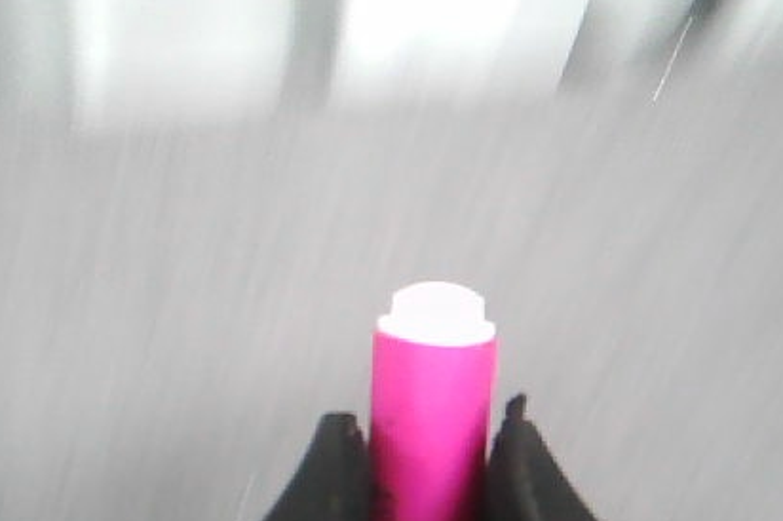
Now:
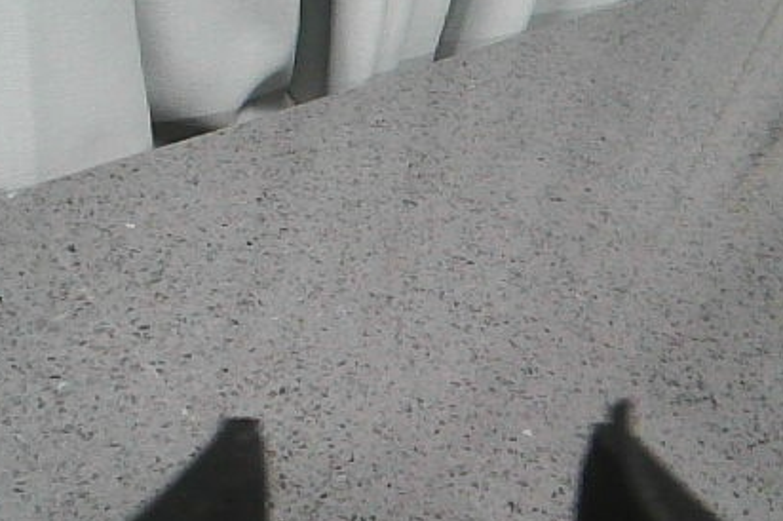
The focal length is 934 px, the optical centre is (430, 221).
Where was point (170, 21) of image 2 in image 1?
out of view
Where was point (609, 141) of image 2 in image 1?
out of view
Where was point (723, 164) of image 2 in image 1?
out of view
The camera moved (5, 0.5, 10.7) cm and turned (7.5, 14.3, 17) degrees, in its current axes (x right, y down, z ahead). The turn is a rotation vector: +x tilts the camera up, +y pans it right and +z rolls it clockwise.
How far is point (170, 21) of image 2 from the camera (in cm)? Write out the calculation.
Match in image 1: out of view, so can't triangulate
Estimated depth ≈ 40.2 cm
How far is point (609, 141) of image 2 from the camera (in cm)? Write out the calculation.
Match in image 1: out of view, so can't triangulate
Estimated depth ≈ 47.5 cm
